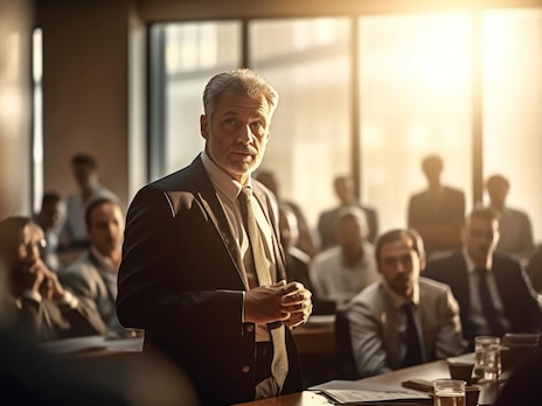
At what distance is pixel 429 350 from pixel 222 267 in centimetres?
277

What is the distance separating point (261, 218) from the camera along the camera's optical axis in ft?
12.7

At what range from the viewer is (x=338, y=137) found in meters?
14.0

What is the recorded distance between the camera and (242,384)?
3.62m

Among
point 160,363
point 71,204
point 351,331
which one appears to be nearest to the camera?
point 160,363

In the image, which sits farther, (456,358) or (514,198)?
(514,198)

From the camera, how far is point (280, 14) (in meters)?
13.8

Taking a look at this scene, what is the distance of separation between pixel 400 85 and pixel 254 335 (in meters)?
10.4

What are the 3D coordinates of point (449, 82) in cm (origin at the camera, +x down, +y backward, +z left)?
(-132, -1354, -194)

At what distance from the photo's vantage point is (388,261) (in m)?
6.24

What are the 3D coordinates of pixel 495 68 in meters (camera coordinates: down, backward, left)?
(-1.45, -13.40, -2.42)

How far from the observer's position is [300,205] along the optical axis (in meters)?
13.9

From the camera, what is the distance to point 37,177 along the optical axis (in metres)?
14.8

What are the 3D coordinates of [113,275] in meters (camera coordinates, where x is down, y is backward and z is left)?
(0.42, -7.16, 0.91)

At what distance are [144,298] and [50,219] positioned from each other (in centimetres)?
769

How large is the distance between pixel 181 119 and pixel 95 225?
292 inches

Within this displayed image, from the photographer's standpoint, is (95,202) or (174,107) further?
(174,107)

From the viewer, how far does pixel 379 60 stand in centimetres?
1385

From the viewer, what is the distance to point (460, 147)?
13.5 metres

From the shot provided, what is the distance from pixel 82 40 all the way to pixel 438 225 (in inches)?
197

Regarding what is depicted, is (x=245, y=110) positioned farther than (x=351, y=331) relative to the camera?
No

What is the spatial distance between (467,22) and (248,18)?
2455 mm

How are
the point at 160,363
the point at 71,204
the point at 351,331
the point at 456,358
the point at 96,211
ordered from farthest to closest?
the point at 71,204 > the point at 96,211 > the point at 351,331 > the point at 456,358 > the point at 160,363
